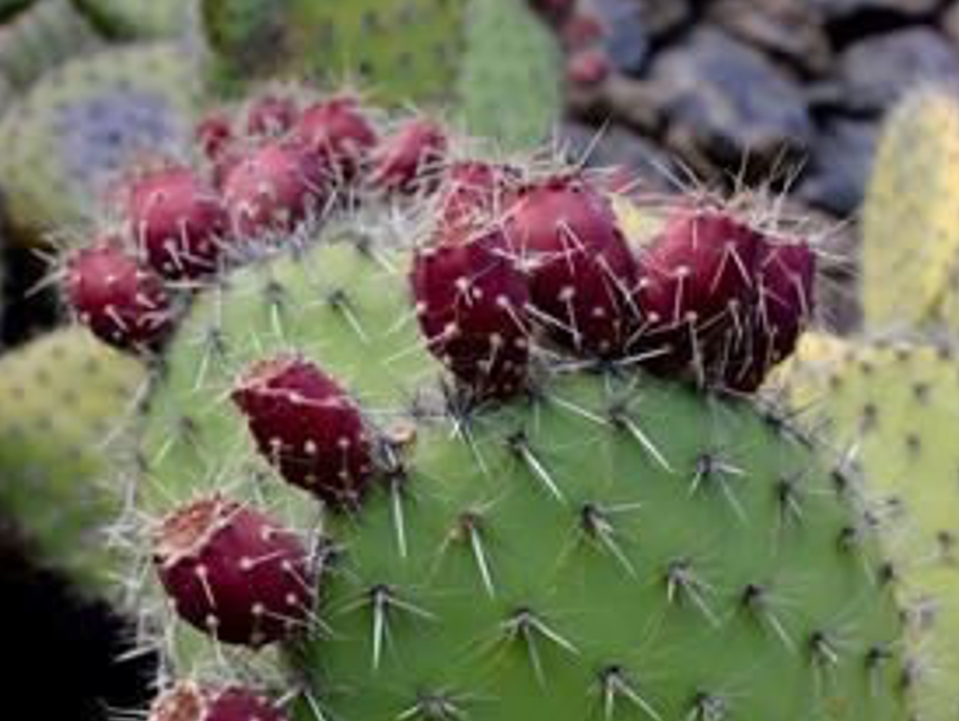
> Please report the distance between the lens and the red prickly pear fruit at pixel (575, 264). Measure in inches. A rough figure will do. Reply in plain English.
Roughly 34 inches.
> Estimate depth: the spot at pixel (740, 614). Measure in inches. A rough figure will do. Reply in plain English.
I'd estimate 35 inches.
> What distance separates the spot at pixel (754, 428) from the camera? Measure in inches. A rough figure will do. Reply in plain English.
Estimated at 36 inches.
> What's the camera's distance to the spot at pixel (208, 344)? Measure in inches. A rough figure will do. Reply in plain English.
It's roughly 38 inches from the lens.
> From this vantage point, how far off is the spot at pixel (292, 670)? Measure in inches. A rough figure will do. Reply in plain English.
It's 34 inches away.
